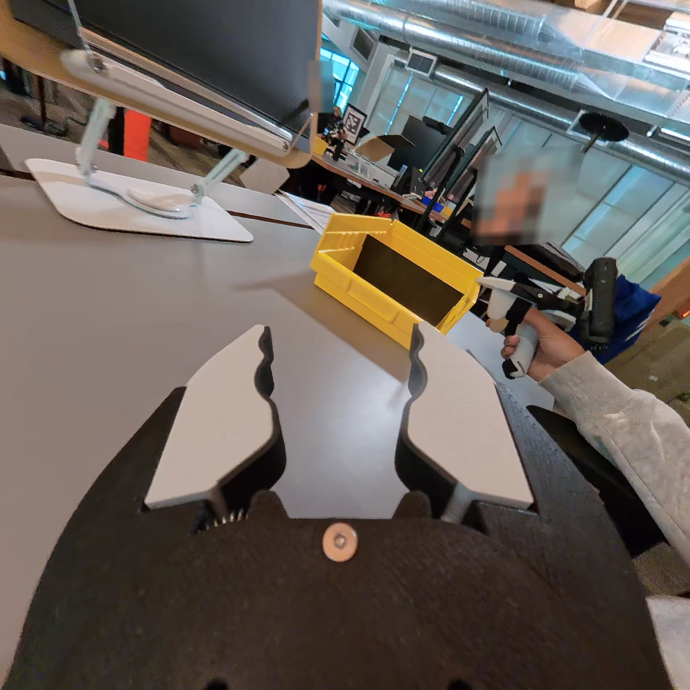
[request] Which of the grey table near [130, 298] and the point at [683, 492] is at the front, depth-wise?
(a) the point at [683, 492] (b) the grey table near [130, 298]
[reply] b
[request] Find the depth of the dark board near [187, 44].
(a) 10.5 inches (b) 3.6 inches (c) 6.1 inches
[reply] a
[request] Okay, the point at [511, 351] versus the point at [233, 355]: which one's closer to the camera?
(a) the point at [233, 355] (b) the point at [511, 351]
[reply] a
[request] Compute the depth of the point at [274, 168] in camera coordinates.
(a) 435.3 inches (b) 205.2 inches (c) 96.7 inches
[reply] c
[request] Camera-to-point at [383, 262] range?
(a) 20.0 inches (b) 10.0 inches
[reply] a
